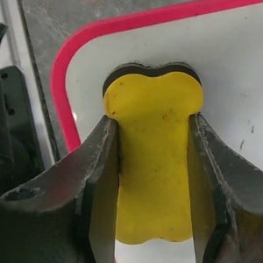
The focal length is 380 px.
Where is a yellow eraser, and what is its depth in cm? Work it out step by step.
Location: (153, 100)
Opposite edges: (152, 68), (160, 238)
Span in the image = sqrt((160 - 152)^2 + (238 - 68)^2) = 170 px
Actual span: about 6.4 cm
Distance from the camera = focal length * actual span / span in the image = 380 * 6.4 / 170 = 14.3 cm
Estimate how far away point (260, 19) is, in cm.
14.9
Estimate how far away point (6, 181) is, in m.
0.249
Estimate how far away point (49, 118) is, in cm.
35.9
